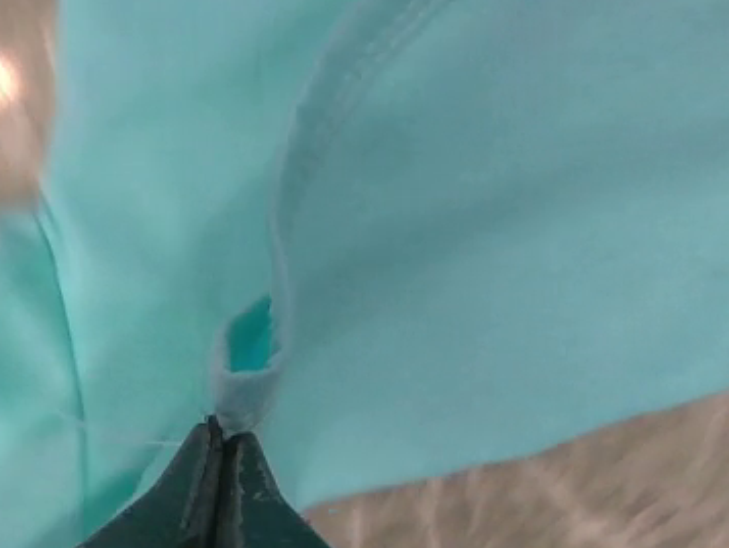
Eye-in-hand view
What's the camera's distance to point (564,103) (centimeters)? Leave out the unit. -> 25.5
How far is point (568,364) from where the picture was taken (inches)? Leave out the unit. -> 11.1
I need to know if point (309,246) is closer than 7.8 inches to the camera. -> no
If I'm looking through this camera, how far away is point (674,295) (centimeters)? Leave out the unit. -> 28.2
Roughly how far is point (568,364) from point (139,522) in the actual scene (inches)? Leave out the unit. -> 8.3
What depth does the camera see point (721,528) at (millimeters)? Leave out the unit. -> 320
